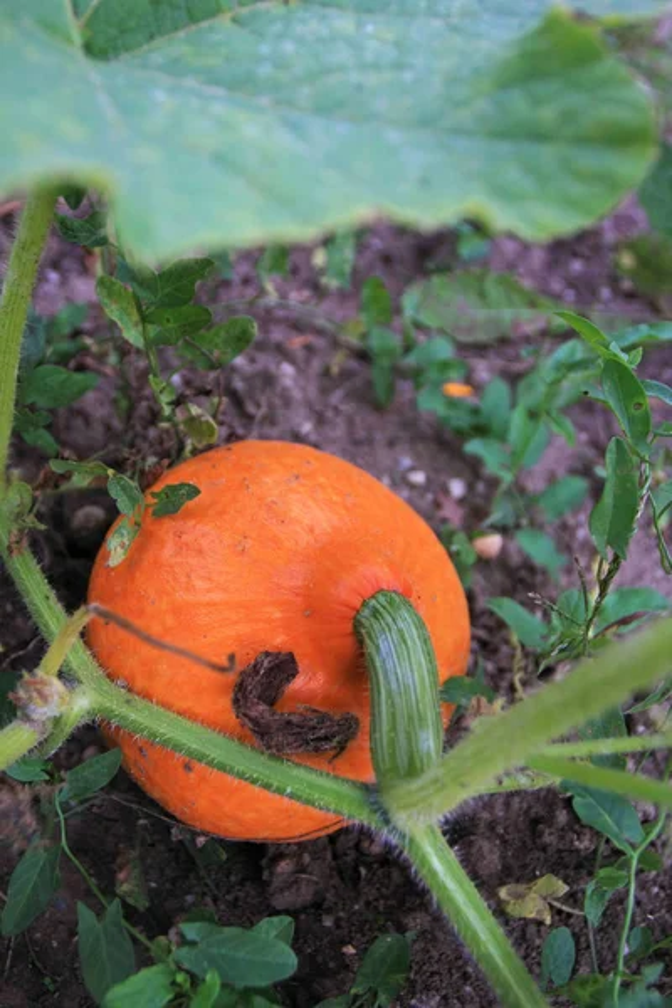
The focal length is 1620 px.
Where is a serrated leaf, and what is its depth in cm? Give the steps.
Pixel: (477, 306)
Edges: (404, 299), (553, 311)
Size in pixels = √((553 - 404)² + (311 - 299)²) = 149 px
Actual size ≈ 9.4 cm
Depth = focal length · actual size / size in pixels = 1620 · 9.4 / 149 = 102.2 cm
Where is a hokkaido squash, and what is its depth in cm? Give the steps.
Pixel: (264, 602)
Edges: (163, 803), (348, 464)
Size in pixels = √((348 - 163)² + (803 - 464)²) = 386 px
Actual size ≈ 16.2 cm
Depth = focal length · actual size / size in pixels = 1620 · 16.2 / 386 = 68.0 cm
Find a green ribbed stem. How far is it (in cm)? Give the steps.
Pixel: (400, 687)
Edges: (388, 592), (410, 778)
Size in pixels = √((410 - 388)² + (778 - 592)²) = 187 px
Actual size ≈ 7.4 cm
Depth = focal length · actual size / size in pixels = 1620 · 7.4 / 187 = 64.1 cm
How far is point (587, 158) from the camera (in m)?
0.517
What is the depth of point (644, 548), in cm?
90.0
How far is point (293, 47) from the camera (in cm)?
56.8
